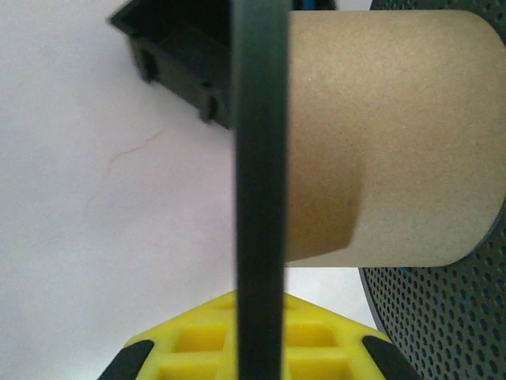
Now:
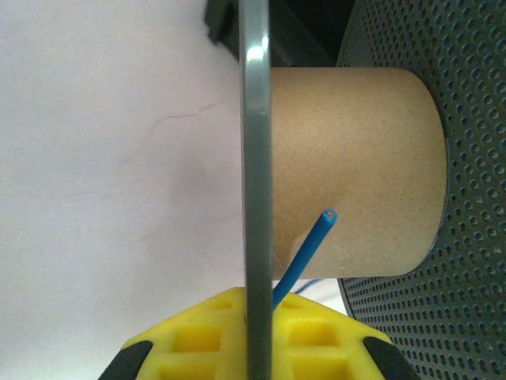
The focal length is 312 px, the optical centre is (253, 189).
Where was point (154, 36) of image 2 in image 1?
[96, 90]
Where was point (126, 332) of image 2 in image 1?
[119, 348]
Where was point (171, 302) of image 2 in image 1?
[154, 313]
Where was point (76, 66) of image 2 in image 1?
[36, 132]
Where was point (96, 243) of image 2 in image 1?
[78, 275]
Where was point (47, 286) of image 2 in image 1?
[42, 321]
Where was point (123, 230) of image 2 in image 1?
[100, 259]
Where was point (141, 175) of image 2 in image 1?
[106, 208]
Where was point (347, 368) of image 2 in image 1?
on the gripper
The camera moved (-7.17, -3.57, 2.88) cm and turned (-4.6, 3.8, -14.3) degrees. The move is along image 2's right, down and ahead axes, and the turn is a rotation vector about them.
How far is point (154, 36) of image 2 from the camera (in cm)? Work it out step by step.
Same point in image 1: (96, 90)
Lens distortion: small
Without the rotation = (96, 90) rotated by (4.6, -3.8, 14.3) degrees = (98, 16)
Shift in x = 98 − 154 = -56 px
Pixels from centre = 98 − 253 = -155 px
Depth = (focal length × move right − pixels from centre × move ahead) ÷ shift = (312 × (-7.17) − (-155) × 2.88) ÷ (-56) = (-2237.04 − (-446.4)) ÷ (-56) = -1790.64 ÷ (-56) = 32.0 cm
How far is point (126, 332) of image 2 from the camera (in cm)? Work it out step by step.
Same point in image 1: (119, 348)
Lens distortion: small
Without the rotation = (119, 348) rotated by (4.6, -3.8, 14.3) degrees = (66, 283)
Shift in x = 66 − 126 = -60 px
Pixels from centre = 66 − 253 = -187 px
Depth = (focal length × move right − pixels from centre × move ahead) ÷ shift = (312 × (-7.17) − (-187) × 2.88) ÷ (-60) = (-2237.04 − (-538.56)) ÷ (-60) = -1698.48 ÷ (-60) = 28.3 cm
